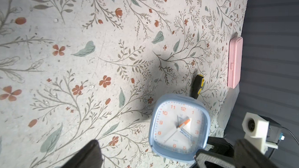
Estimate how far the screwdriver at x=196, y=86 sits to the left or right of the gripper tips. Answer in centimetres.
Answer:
8 centimetres to the right
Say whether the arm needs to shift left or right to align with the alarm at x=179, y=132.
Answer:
right
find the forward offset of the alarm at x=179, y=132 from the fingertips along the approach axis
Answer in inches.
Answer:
4 inches
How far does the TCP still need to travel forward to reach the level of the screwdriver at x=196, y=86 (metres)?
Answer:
0.26 metres
